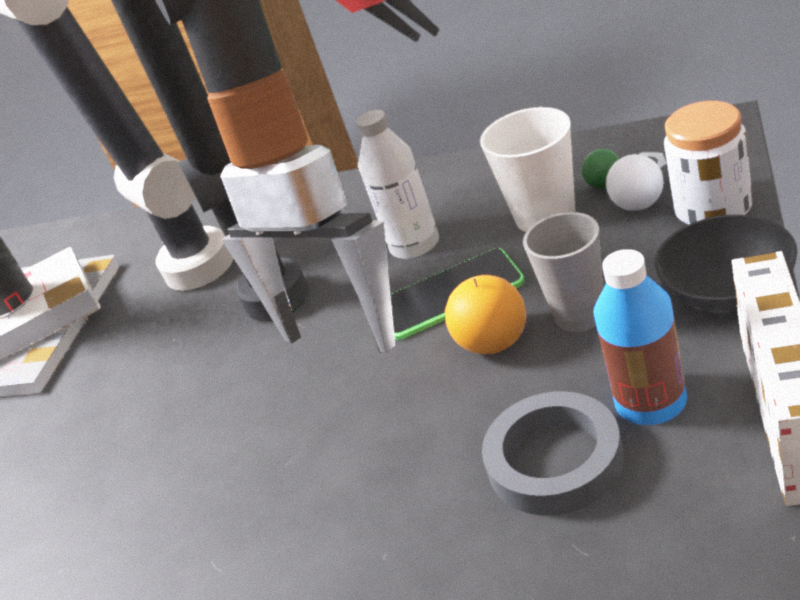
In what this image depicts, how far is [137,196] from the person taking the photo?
1.094 metres

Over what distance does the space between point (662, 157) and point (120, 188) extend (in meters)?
0.595

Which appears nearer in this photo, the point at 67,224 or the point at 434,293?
the point at 434,293

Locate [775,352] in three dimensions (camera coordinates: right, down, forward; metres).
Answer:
(0.264, 0.037, 0.708)

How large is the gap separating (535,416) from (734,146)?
32.1 centimetres

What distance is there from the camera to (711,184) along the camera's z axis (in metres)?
0.941

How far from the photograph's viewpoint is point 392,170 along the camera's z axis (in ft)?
3.360

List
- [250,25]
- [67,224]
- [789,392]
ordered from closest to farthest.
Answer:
[250,25], [789,392], [67,224]

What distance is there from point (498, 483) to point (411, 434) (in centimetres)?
12.4

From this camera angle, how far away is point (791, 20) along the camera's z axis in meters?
2.815

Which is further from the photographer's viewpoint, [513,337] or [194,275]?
[194,275]

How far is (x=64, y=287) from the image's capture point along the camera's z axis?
1163 millimetres

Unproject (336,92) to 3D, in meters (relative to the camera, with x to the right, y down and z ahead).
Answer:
(-0.210, -0.686, 3.328)

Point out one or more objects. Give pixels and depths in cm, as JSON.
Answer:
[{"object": "bottle", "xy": [395, 188], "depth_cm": 103.6}, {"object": "jar", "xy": [708, 161], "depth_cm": 92.6}]

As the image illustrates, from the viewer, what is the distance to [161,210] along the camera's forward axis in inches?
43.36

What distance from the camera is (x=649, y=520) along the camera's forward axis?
738mm

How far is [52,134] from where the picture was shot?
12.398 ft

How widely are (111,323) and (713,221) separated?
67.4 centimetres
